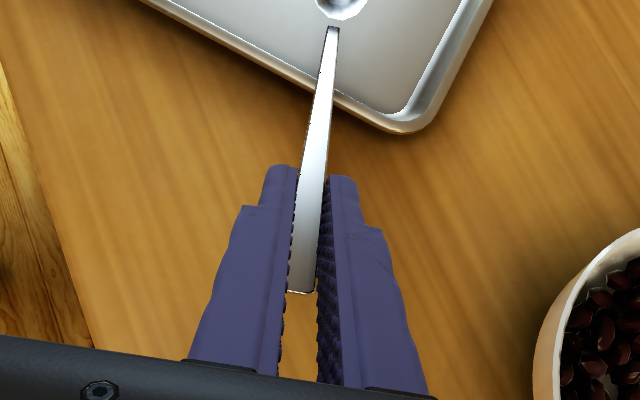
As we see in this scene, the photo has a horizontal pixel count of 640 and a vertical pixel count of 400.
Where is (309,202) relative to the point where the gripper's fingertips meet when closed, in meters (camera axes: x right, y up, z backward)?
(0.001, -0.002, 0.008)

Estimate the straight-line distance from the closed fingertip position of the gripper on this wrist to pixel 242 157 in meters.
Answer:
0.081

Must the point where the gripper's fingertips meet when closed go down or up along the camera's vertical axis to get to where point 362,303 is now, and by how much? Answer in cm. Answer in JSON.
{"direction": "down", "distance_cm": 2.4}

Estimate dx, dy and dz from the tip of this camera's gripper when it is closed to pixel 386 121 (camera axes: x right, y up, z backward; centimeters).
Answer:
(3.9, 4.0, -6.5)

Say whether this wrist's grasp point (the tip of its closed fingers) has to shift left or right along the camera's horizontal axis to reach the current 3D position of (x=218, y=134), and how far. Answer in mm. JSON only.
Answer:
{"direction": "left", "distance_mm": 49}

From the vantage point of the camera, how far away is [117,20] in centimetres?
29.1

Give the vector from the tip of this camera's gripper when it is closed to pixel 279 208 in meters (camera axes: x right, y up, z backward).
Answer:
(-0.008, -0.003, 0.047)

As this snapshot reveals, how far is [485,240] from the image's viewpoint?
11.06 inches

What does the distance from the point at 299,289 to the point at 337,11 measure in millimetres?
139

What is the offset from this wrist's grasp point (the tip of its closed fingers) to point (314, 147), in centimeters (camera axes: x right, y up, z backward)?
(0.3, 2.0, -0.5)

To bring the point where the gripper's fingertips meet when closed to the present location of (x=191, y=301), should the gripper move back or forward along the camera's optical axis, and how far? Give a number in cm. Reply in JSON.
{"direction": "forward", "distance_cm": 4.5}

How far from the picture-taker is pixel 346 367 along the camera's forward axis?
0.100 meters

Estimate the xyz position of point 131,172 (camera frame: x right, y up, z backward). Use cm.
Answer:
(-9.5, 1.4, -26.8)

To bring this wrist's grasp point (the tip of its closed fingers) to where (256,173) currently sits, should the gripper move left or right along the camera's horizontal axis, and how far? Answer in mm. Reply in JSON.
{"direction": "left", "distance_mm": 28}

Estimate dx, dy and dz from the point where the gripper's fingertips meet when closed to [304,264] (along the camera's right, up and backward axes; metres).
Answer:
(-0.001, -0.023, 0.021)

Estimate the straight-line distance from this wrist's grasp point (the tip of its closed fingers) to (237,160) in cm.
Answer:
8.1

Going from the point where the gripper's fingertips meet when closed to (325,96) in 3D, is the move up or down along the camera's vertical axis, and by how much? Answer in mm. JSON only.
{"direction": "up", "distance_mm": 44}

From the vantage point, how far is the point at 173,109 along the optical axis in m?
0.280
